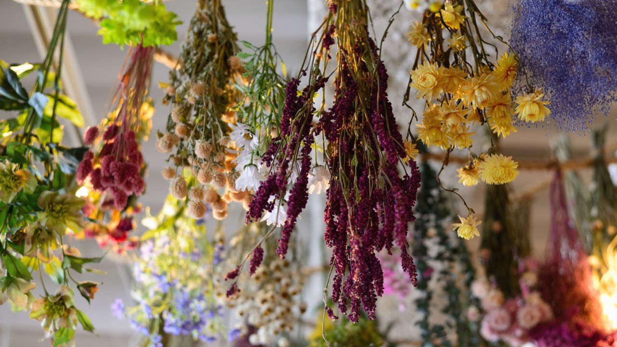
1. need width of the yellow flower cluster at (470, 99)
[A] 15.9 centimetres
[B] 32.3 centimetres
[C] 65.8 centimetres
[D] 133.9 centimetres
A
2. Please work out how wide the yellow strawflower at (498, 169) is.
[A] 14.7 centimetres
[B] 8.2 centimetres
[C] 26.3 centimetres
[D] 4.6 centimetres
D
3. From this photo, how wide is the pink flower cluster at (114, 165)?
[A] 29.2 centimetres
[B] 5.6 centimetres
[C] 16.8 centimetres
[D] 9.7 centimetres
D
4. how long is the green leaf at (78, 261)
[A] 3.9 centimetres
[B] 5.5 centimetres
B
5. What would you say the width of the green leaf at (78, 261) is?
2.2 centimetres
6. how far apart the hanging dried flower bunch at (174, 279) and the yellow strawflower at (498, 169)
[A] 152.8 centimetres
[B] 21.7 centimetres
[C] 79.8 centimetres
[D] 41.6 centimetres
C
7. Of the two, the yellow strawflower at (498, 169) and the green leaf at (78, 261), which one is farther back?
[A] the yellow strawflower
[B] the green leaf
B
